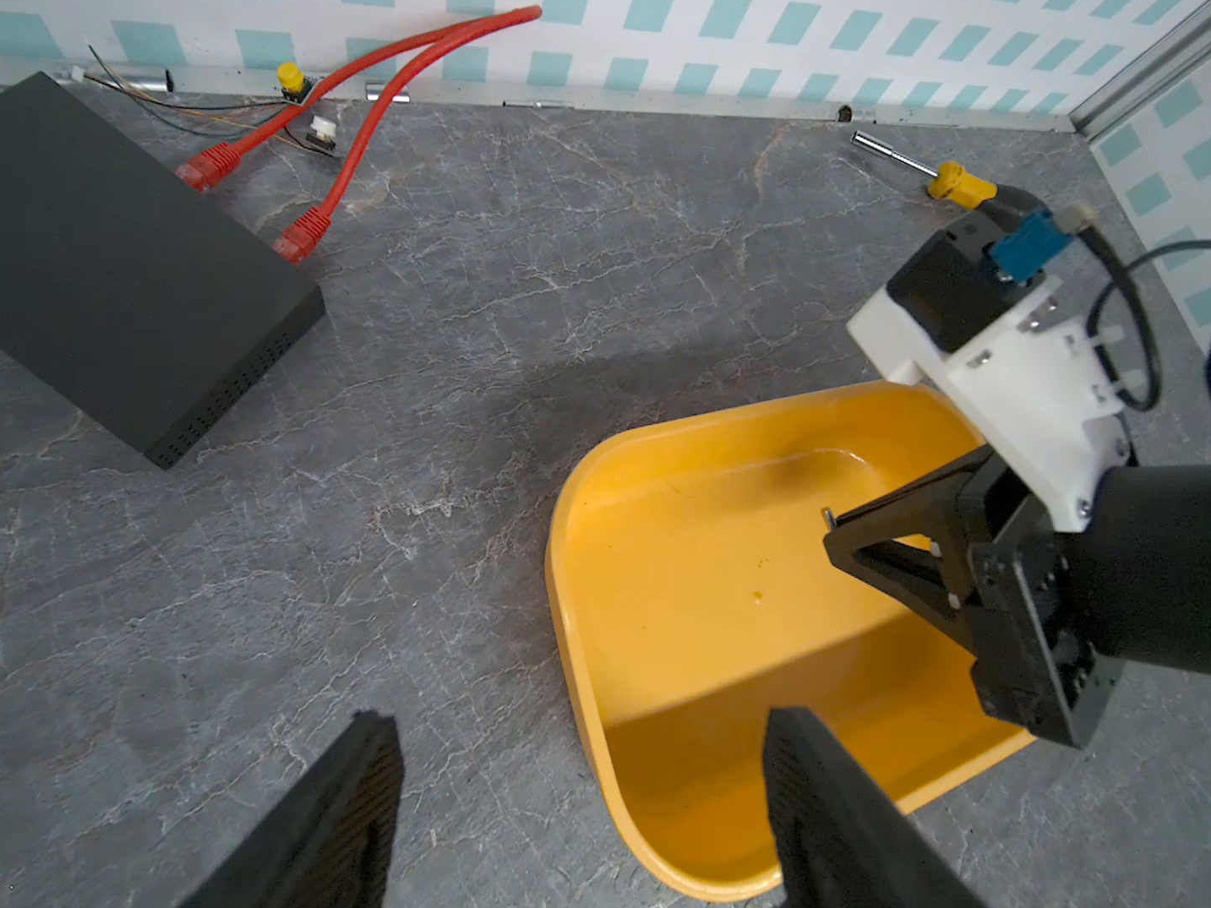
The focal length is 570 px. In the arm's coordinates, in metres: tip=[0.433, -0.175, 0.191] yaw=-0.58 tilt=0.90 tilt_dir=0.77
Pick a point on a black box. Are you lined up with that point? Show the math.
Black box: pixel (34, 220)
Spot straight below the gripper: (466, 705)
Error right in the image ≈ -0.198 m
Error up in the image ≈ 0.178 m
Image right, in the arm's axes = (cos(yaw), sin(yaw)) = (cos(-0.58), sin(-0.58)) = (0.836, -0.548)
Image up, in the arm's axes = (-sin(yaw), cos(yaw)) = (0.548, 0.836)
Move = error right × image right + error up × image up = -0.198 × (0.836, -0.548) + 0.178 × (0.548, 0.836) = (-0.068, 0.257) m
New position = tip + move = (0.433, -0.175) + (-0.068, 0.257) = (0.365, 0.082) m
Length of the move = √((-0.068)² + 0.257²) = 0.266 m
Lined up (within 0.02 m)? 0.266 ≥ 0.02, so no
